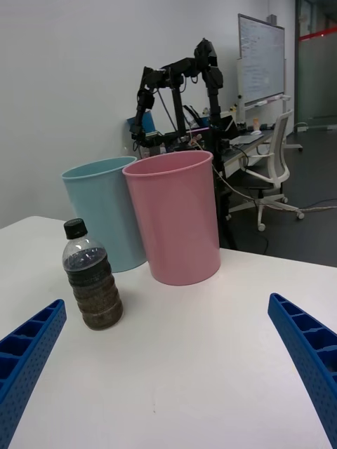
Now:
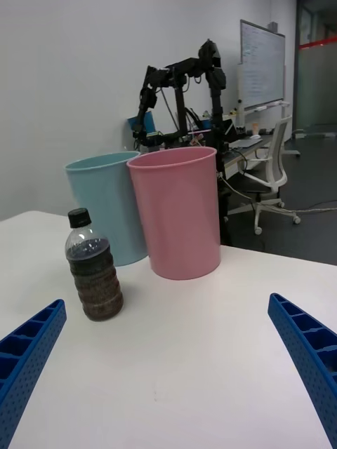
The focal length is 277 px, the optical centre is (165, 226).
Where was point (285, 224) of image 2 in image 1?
[288, 219]
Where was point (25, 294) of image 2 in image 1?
[26, 303]
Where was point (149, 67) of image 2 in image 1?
[145, 68]
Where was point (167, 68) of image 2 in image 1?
[163, 69]
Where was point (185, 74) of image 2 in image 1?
[182, 74]
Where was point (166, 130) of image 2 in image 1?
[164, 130]
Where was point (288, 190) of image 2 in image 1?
[291, 185]
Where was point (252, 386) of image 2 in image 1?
[251, 396]
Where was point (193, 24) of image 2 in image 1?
[190, 21]
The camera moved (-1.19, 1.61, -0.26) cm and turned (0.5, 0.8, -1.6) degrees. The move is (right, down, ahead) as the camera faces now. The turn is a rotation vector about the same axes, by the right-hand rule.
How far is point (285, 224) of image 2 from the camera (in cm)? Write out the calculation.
Match in image 1: (288, 219)
Lens distortion: small
Without the rotation = (288, 219) rotated by (-0.5, -0.8, 1.6) degrees = (283, 225)
Shift in x = 283 - 285 = -2 px, too small to triangulate
Depth ~ 247.4 cm
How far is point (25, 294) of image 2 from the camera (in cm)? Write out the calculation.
Match in image 1: (26, 303)
Lens distortion: small
Without the rotation = (26, 303) rotated by (-0.5, -0.8, 1.6) degrees = (19, 302)
Shift in y = 302 - 294 = 8 px, too small to triangulate
Depth ~ 55.2 cm
